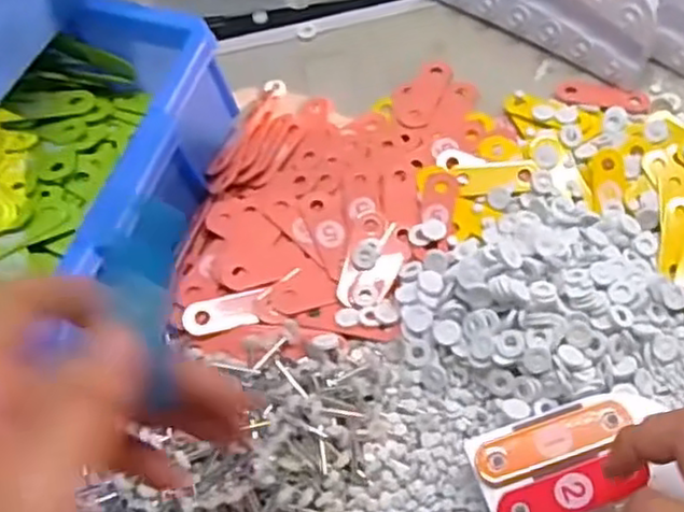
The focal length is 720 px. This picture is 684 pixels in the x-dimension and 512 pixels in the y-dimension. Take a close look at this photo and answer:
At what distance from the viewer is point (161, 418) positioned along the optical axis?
0.264 meters

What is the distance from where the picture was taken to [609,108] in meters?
0.503

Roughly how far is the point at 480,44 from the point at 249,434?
0.346 m

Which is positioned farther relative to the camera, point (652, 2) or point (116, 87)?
point (116, 87)

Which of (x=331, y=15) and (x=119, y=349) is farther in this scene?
(x=331, y=15)

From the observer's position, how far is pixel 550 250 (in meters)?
0.426

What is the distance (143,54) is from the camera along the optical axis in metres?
0.520

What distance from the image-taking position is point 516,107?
518 mm

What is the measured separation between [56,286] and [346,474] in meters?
0.215

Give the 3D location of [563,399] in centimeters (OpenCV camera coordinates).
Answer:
(13.0, 8.5, 40.4)

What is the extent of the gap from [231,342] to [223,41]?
0.265 metres

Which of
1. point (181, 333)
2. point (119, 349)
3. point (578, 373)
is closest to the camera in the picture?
point (119, 349)

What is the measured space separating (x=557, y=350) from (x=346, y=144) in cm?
21.9

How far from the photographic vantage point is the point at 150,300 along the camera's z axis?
26.8 centimetres

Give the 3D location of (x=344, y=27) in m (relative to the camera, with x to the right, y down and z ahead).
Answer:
(0.005, -0.185, 0.600)

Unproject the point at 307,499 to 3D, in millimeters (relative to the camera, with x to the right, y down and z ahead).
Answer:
(-18, 136, 404)

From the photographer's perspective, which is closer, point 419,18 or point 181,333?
point 181,333

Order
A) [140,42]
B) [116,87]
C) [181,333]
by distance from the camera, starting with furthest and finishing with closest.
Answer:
[116,87] → [140,42] → [181,333]

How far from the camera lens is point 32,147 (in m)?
0.532

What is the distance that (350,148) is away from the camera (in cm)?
52.5

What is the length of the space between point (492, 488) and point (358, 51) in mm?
366

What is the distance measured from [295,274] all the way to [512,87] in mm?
218

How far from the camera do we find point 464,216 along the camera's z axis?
1.569 feet
